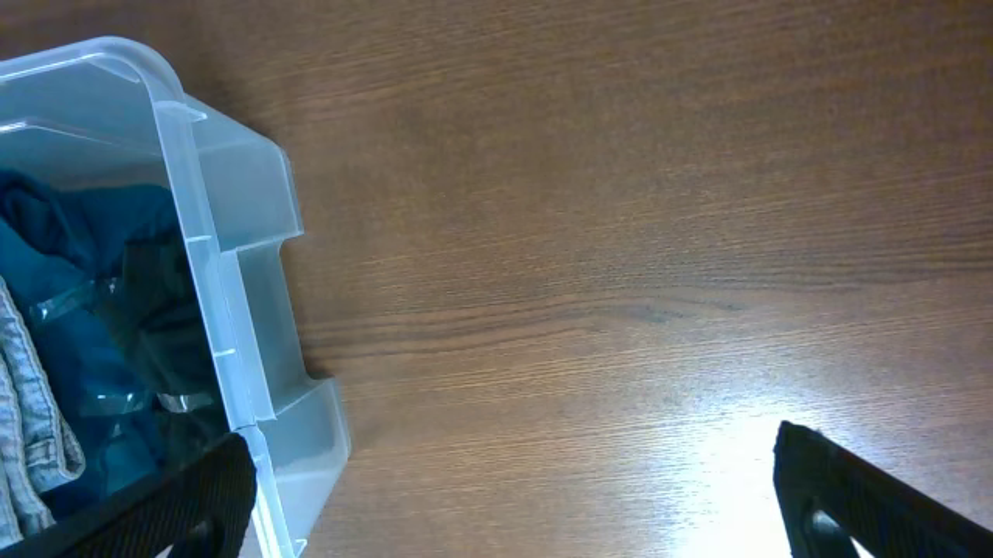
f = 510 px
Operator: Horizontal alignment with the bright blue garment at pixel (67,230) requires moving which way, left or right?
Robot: Left
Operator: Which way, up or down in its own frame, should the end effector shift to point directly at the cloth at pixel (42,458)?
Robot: Down
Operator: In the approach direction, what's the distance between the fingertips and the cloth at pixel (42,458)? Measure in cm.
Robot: Roughly 10.7 centimetres
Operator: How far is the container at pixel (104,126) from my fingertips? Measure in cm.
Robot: Roughly 29.3 centimetres
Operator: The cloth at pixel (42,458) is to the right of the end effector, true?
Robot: No
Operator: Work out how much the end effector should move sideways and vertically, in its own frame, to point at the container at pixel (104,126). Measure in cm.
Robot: Left by 20.9 centimetres, up by 3.4 centimetres
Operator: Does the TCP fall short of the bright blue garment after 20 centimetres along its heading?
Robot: No
